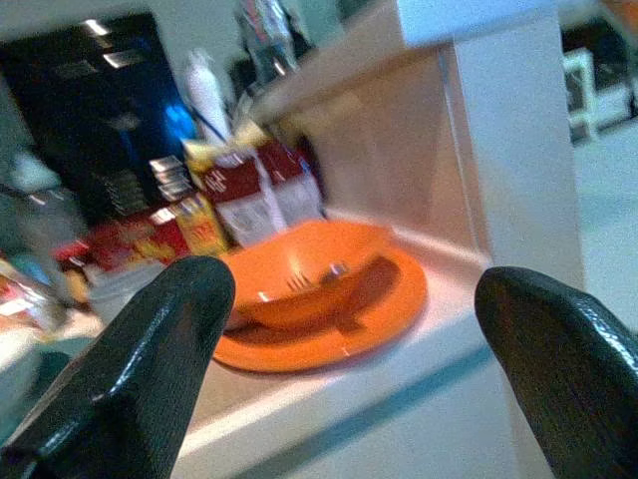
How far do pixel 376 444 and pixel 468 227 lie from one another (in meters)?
0.188

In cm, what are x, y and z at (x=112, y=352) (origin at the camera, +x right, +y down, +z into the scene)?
(-3.3, 1.8, 6.2)

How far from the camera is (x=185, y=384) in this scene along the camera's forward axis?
3.06 inches

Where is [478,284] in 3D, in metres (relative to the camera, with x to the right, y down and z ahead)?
(0.039, 0.011, 0.102)

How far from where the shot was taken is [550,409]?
0.249 feet

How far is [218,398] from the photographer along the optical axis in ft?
0.915

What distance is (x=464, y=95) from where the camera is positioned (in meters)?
0.289

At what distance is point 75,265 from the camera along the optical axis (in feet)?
2.079

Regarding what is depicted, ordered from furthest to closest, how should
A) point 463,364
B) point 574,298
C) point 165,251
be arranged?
point 165,251 > point 463,364 > point 574,298

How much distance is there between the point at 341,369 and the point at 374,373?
0.024 metres

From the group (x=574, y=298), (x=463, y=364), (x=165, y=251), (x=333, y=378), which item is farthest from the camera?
(x=165, y=251)

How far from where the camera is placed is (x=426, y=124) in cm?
34.5

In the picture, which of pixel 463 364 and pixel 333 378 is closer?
pixel 333 378

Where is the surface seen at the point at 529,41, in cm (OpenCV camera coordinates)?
(15.4, -14.7, 29.8)

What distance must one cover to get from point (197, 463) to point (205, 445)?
0.50 inches

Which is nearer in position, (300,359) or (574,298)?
(574,298)

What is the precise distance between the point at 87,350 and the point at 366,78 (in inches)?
14.87

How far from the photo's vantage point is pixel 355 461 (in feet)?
0.998

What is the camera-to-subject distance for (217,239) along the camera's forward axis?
0.657 metres

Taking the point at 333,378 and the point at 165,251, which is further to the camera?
the point at 165,251

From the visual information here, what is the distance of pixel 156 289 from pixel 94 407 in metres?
0.025

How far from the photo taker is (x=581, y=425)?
6.7 centimetres

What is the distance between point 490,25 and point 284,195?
15.67 inches
